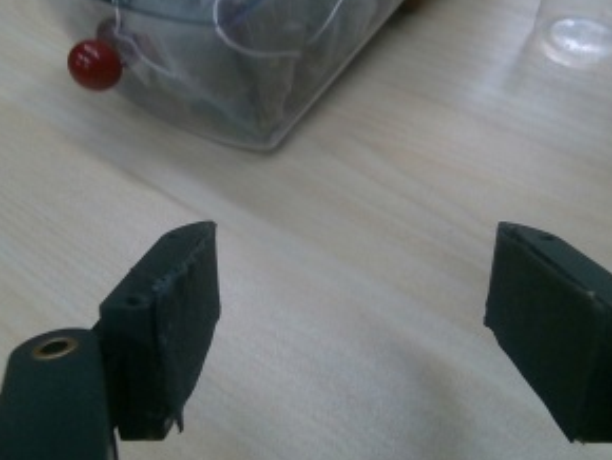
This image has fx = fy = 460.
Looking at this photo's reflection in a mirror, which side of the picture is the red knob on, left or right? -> right
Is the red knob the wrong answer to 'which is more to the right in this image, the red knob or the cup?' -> yes
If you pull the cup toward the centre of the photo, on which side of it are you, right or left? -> left
